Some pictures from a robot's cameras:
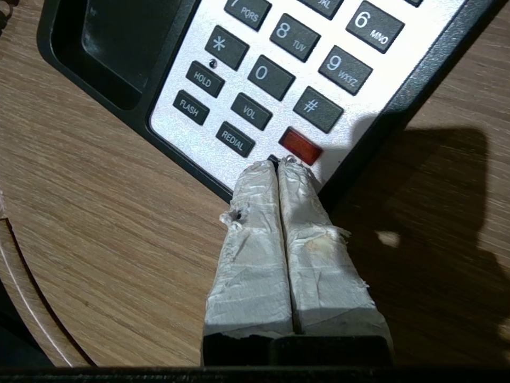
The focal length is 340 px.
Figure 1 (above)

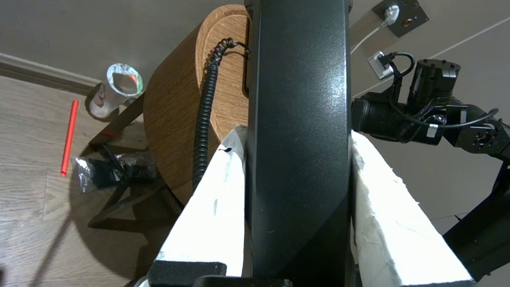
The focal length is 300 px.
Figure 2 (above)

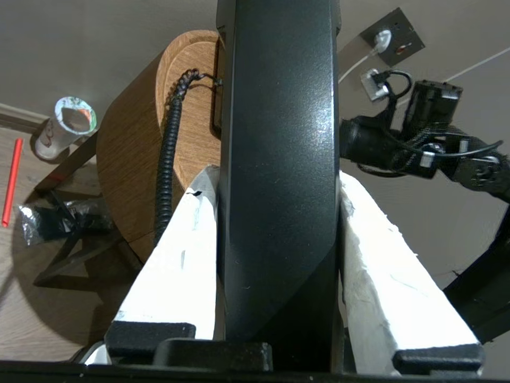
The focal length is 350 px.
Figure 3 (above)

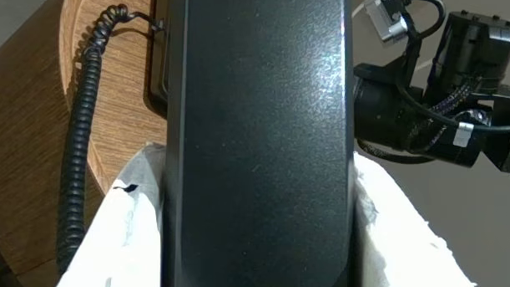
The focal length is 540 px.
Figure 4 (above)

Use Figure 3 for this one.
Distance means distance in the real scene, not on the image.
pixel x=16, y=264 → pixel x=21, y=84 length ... 405 mm
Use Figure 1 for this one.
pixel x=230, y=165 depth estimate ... 130 mm
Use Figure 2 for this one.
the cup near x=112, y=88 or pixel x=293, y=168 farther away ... The cup near x=112, y=88
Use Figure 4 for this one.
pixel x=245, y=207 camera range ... 95 mm
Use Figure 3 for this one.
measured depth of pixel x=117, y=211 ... 475 mm
